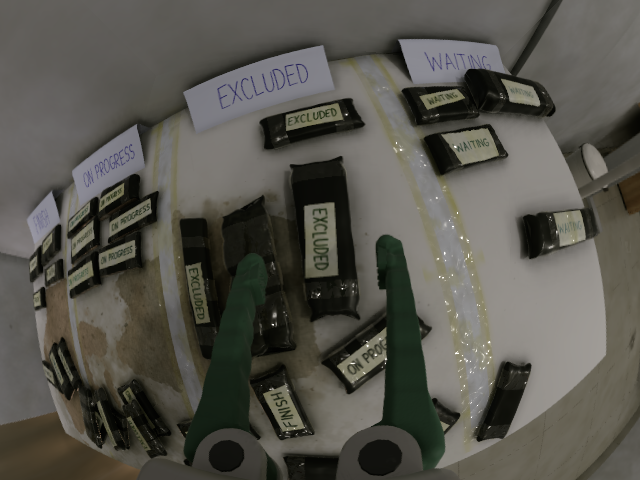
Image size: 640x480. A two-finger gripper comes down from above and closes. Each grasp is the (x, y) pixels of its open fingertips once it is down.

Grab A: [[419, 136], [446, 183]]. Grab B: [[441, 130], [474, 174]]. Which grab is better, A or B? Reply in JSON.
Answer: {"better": "B", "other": "off_balance"}

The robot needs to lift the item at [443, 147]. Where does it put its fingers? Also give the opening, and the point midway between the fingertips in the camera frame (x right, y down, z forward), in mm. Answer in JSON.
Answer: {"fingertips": [[453, 127], [480, 174]], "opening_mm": 72, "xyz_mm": [186, -114, 254]}

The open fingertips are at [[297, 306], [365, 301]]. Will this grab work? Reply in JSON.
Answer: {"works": false, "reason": "off_balance"}

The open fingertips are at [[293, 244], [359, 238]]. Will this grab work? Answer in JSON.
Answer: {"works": true}

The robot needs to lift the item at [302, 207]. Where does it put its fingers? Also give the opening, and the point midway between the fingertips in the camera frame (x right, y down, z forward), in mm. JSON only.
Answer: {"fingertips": [[290, 243], [362, 233]], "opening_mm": 74, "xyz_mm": [6, -1, 244]}

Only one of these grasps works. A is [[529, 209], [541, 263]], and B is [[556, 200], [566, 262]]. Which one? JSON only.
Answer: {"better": "B", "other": "off_balance"}

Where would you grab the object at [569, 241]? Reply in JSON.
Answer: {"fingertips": [[554, 206], [566, 255]]}

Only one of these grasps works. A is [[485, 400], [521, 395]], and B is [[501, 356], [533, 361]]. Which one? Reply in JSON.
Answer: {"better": "A", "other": "off_balance"}

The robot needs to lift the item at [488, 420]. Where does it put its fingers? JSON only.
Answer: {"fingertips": [[472, 419], [527, 386]]}

